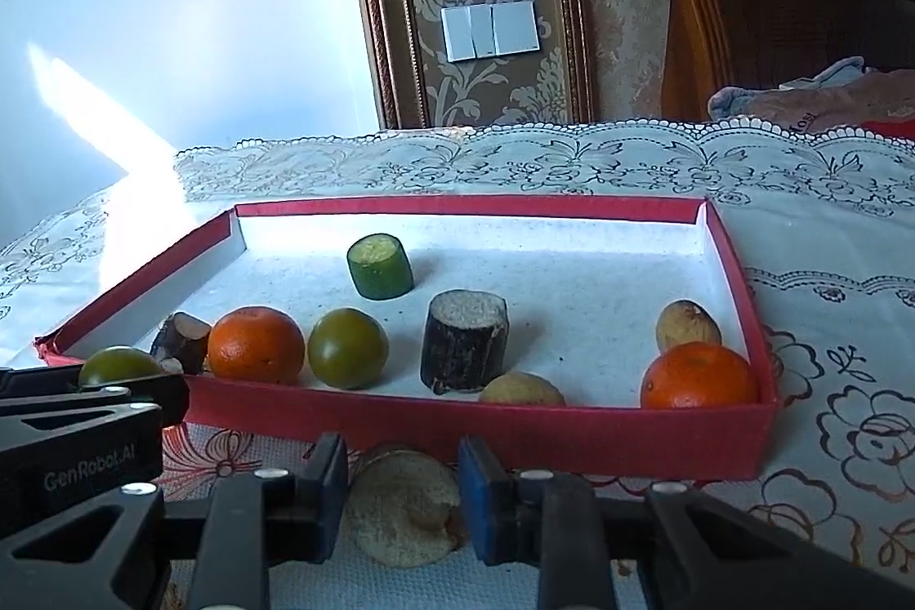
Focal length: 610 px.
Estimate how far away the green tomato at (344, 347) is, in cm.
25.6
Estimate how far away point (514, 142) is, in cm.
58.8
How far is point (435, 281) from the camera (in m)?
0.340
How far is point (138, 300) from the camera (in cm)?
33.6
